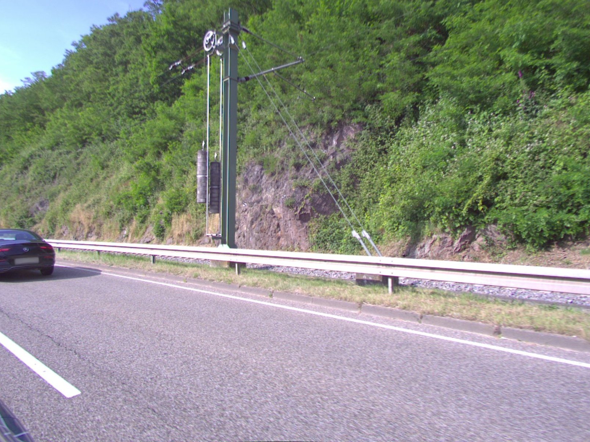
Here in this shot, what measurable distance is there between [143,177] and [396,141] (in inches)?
794

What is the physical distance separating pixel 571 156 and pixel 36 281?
627 inches

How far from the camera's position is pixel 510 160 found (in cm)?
1266

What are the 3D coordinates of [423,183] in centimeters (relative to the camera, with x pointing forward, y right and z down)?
(1352, 464, -130)

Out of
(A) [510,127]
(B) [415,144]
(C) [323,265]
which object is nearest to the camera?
(C) [323,265]

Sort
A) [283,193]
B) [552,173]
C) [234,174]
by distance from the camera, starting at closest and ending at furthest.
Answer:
[234,174], [552,173], [283,193]

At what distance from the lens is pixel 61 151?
4813 centimetres

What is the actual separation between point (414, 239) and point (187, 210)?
1634 centimetres

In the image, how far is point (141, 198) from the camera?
28753 mm

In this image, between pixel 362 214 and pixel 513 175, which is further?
pixel 362 214

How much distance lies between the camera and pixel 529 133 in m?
12.8

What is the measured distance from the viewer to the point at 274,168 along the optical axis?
804 inches

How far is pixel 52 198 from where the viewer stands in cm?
4222

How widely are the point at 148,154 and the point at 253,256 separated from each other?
2871 cm

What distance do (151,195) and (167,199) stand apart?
4.19m

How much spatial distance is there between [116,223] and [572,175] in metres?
31.0

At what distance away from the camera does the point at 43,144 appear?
4976 centimetres

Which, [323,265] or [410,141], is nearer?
[323,265]

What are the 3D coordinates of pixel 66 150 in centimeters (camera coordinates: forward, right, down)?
(4461, -2836, -846)

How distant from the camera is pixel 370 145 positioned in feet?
60.4

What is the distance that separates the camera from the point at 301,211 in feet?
61.3

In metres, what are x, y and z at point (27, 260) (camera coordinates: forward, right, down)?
(8.66, -6.45, 0.94)

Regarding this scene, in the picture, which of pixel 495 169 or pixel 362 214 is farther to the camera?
pixel 362 214
